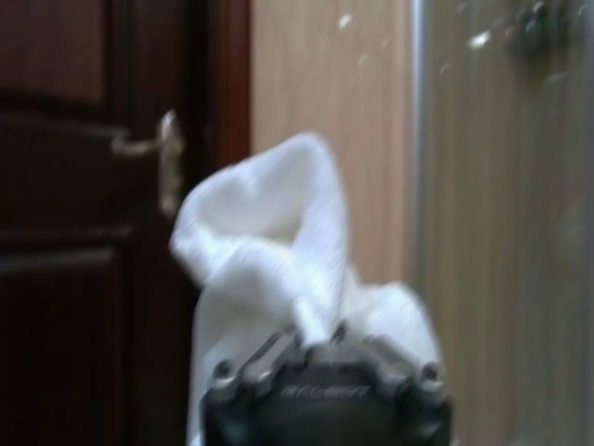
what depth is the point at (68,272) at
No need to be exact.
Roughly 54 centimetres.
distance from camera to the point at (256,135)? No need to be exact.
63 centimetres or so.
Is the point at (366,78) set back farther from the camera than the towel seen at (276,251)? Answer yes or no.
Yes.
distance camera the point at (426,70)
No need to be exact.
That's 87 centimetres.
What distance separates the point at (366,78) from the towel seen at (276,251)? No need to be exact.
The distance is about 68 centimetres.
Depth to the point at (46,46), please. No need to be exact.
Somewhere near 52 centimetres.
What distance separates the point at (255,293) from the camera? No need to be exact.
The depth is 20 centimetres.
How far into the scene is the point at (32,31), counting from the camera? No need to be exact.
Roughly 51 centimetres.
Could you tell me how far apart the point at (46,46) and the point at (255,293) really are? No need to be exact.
~56 centimetres
